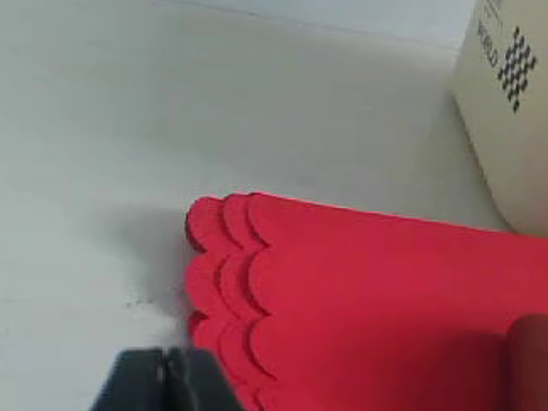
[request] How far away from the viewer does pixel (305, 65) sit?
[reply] 610 millimeters
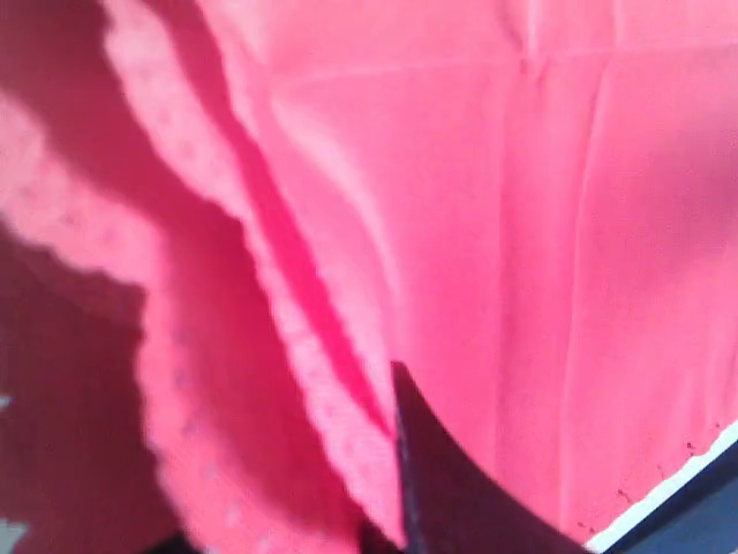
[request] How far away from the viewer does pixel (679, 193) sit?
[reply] 277 millimeters
